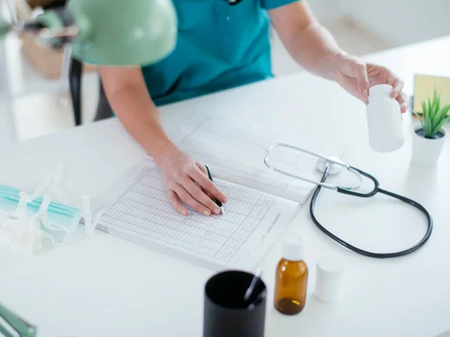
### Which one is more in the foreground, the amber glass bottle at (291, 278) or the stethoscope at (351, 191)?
The amber glass bottle.

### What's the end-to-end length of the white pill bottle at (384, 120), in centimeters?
9.5 centimeters.

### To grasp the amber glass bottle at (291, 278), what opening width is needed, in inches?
1.5 inches.

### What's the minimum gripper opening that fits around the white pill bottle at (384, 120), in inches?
1.9 inches.

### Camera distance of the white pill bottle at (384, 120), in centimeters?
131.0 centimeters.

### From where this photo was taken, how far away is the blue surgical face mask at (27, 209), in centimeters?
129.8 centimeters.

